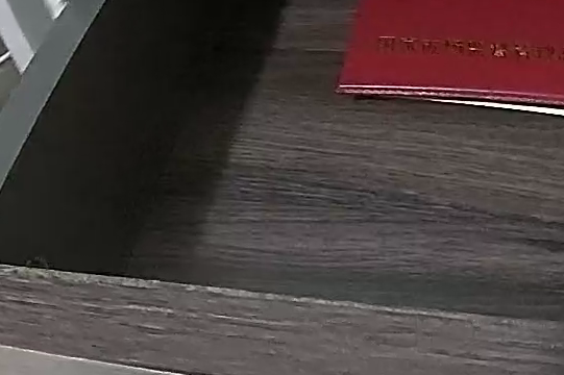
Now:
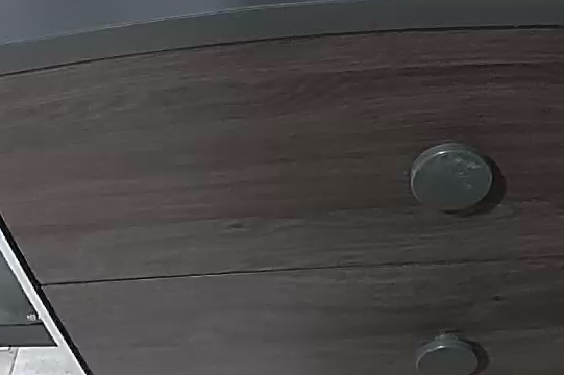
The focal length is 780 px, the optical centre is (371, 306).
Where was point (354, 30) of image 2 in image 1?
out of view
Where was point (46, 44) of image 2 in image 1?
out of view
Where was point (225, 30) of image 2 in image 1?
out of view
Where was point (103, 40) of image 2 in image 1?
out of view
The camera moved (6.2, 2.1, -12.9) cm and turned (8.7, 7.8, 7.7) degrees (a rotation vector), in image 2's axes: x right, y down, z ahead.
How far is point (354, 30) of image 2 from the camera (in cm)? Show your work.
In image 1: out of view, so can't triangulate
Depth ~ 35.7 cm
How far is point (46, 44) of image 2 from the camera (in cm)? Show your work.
In image 1: out of view, so can't triangulate
Depth ~ 36.1 cm
